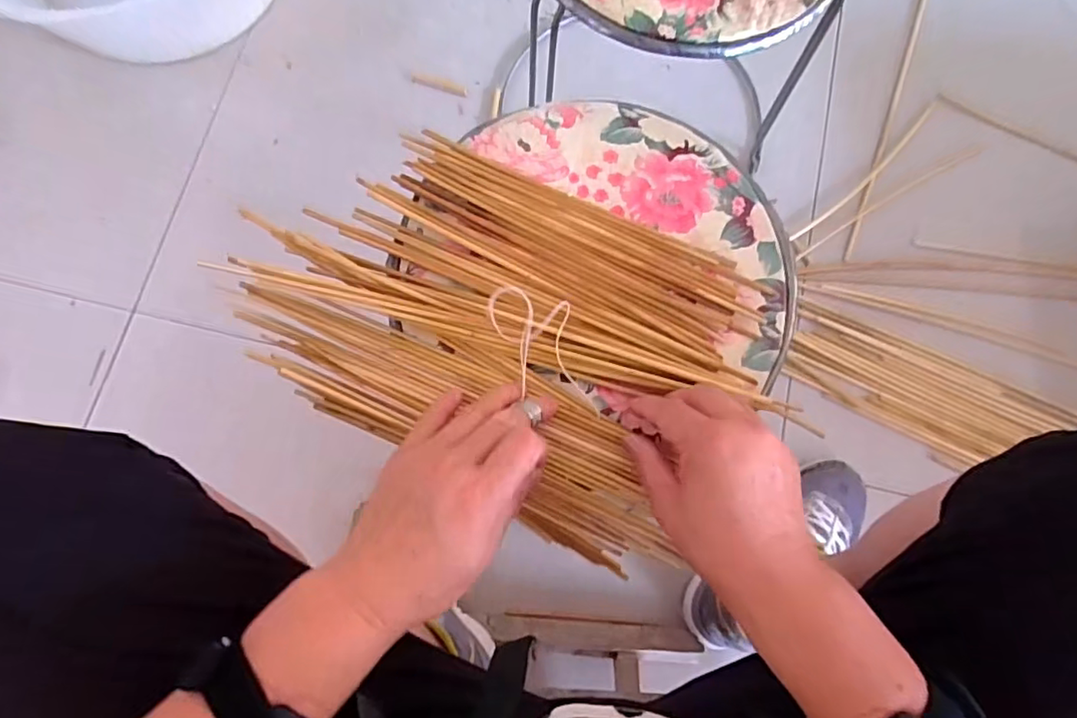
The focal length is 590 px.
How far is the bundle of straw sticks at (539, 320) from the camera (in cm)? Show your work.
Opposite edges: (239, 311), (678, 562)
Actual size ≈ 35.4 cm
Size in pixels = √((678 - 239)² + (562 - 311)²) = 506 px
Distance from the camera = focal length × actual size / size in pixels = 590 × 35.4 / 506 = 41.3 cm
